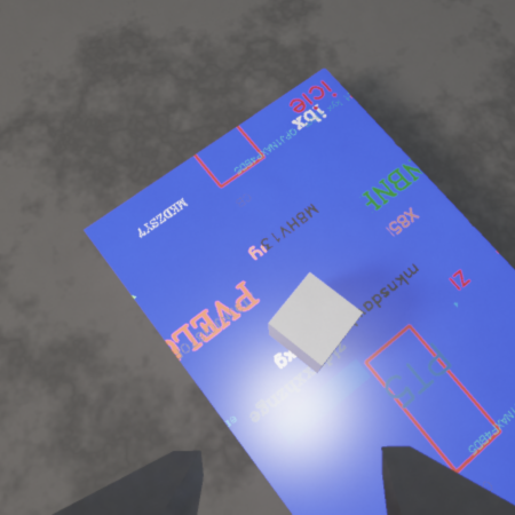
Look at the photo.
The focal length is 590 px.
sideways + vertical offset from gripper axis to the point at column 135, row 228
(Unit: millimetres)
89 millimeters to the left / 23 millimeters up
What is the lateral distance, with direction, from the gripper tips to the book at column 413, row 282? (Unit: millimetres)
58 millimeters to the right
For this frame, decide whether the end effector is aligned with the block at column 313, row 322 to within 20 millimeters. Reply YES or NO.
YES
The gripper should point straight at the point at column 243, row 205. How far must it move in each in-plane direction? (Unit: millimetres)
33 millimeters to the left / 33 millimeters up
need to line the fingers up with the point at column 71, row 321, which way, left or right?
left
what's the forward distance to the block at column 313, row 322 from the fingertips along the approach axis
(Unit: millimetres)
111 millimeters
